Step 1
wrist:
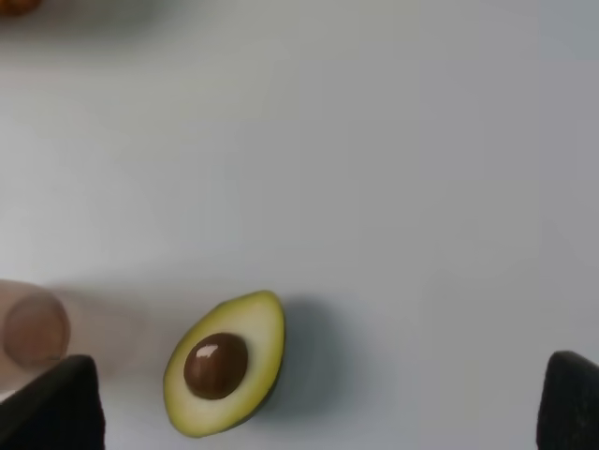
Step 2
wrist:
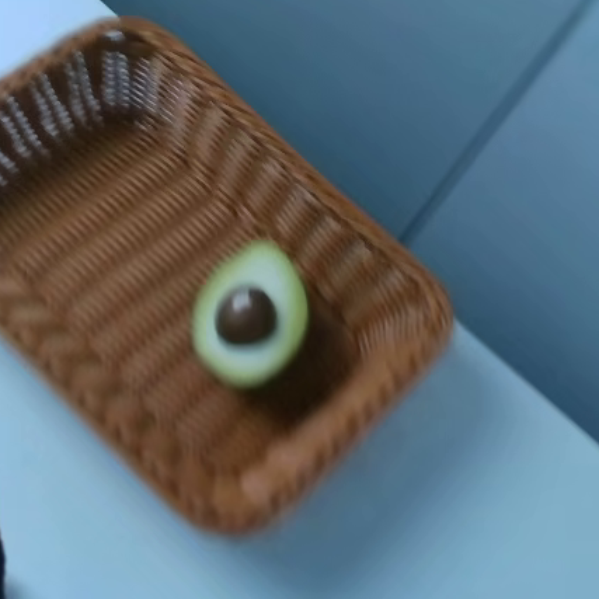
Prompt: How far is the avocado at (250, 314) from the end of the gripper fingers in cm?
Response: 33.9 cm

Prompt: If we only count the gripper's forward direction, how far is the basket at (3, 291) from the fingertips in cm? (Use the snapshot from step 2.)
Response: 31.4 cm

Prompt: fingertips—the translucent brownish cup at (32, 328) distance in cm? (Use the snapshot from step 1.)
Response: 23.4 cm

